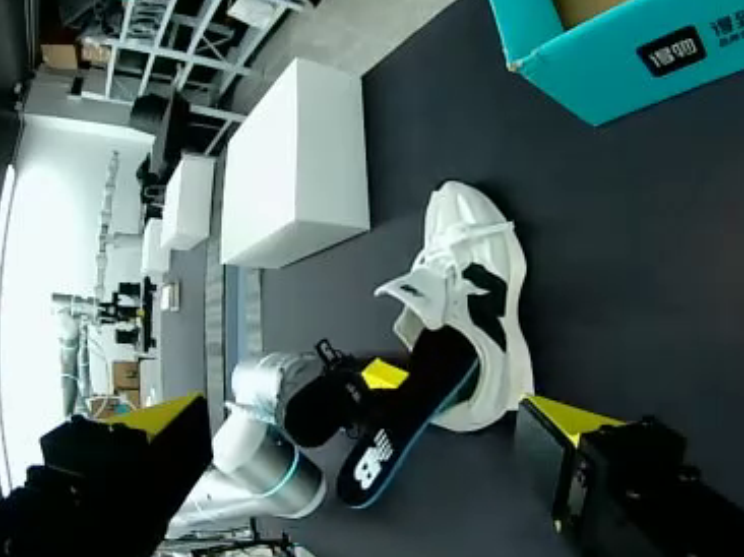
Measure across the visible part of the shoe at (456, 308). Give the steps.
Real size ≈ 14.9 cm
Endpoints: (399, 335), (523, 279)
Size in the image = √((523 - 399)² + (335 - 279)²) = 136 px
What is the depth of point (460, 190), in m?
0.481
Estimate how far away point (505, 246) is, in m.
0.447
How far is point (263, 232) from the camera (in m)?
0.722
